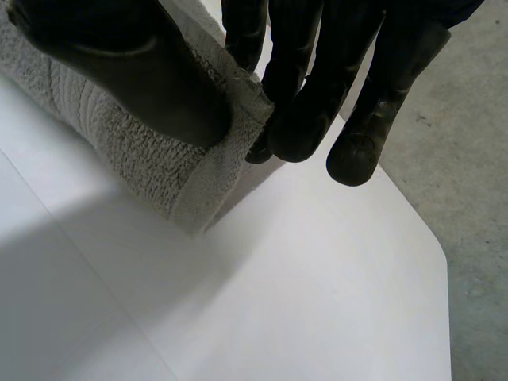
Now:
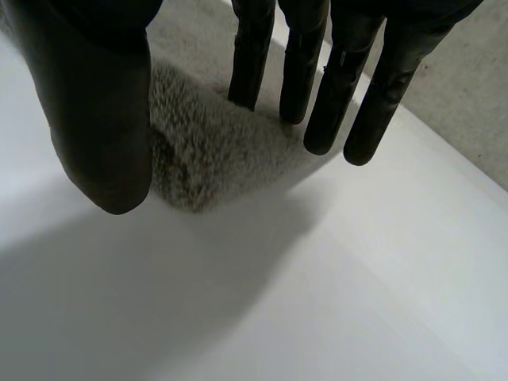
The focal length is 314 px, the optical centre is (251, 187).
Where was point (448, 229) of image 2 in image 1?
[265, 221]
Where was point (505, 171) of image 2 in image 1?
[393, 160]
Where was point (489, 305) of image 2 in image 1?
[261, 303]
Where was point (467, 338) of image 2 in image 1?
[198, 339]
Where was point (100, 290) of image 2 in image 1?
out of view
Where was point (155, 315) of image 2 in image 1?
out of view
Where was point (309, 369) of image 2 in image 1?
out of view
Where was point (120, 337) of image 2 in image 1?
out of view
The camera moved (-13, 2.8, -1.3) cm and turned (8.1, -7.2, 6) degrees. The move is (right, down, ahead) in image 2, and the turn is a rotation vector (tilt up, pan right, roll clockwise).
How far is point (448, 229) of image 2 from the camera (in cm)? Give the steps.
Match in image 1: (265, 221)
Lens distortion: small
Corrected for the turn = (265, 221) rotated by (-8.1, 7.2, -6) degrees = (312, 264)
Disparity in x = 312 - 448 = -136 px
Pixels from centre = 312 - 251 = 61 px
Depth = (focal length * move right - pixels from centre * move ahead) / disparity = (314 * (-13) - 61 * (-1.3)) / (-136) = (-4082 - (-79.3)) / (-136) = -4002.7 / (-136) = 29.4 cm
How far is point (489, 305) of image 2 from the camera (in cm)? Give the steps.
Match in image 1: (261, 303)
Lens distortion: small
Corrected for the turn = (261, 303) rotated by (-8.1, 7.2, -6) degrees = (318, 355)
Disparity in x = 318 - 489 = -171 px
Pixels from centre = 318 - 251 = 67 px
Depth = (focal length * move right - pixels from centre * move ahead) / disparity = (314 * (-13) - 67 * (-1.3)) / (-171) = (-4082 - (-87.1)) / (-171) = -3994.9 / (-171) = 23.4 cm
